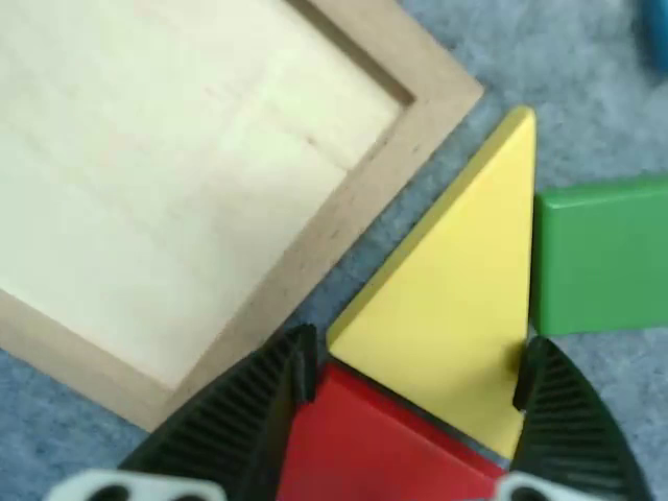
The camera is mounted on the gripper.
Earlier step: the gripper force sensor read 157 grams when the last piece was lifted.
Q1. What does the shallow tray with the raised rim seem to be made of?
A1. The tray seems to be made of wood.

Q2. the depth at the yellow triangle seen at (458,291)? Use metres. Digits only.
A2. 0.111

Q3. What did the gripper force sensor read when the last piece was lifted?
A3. 157 grams

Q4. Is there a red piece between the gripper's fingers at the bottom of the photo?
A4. Yes, there is.

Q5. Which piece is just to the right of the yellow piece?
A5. The green piece is just to the right of the yellow piece.

Q6. Of the spot at (233,229) and the spot at (451,60), which one is farther from the camera?
A6. spot at (233,229)

